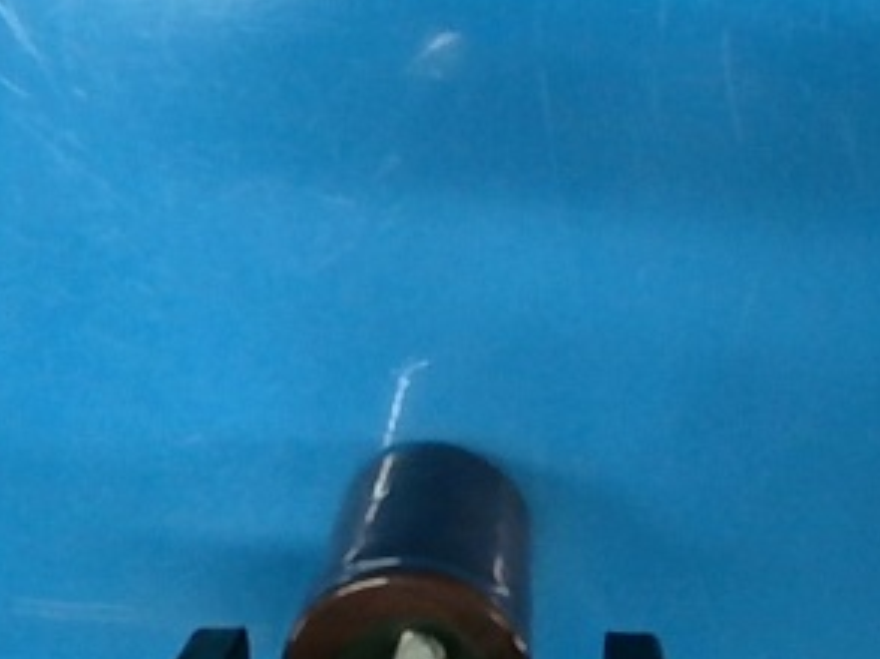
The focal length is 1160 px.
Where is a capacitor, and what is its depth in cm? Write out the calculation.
Pixel: (426, 582)
Opposite edges: (294, 620), (531, 620)
Apparent size = 531 − 294 = 237 px
Real size ≈ 2.9 cm
Distance from the camera = focal length × real size ÷ apparent size = 1160 × 2.9 ÷ 237 = 14.2 cm
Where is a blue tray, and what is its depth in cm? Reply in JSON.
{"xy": [875, 166], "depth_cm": 16.2}
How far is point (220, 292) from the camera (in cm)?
16.8
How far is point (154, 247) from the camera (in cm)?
16.7
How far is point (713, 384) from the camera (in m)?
0.17
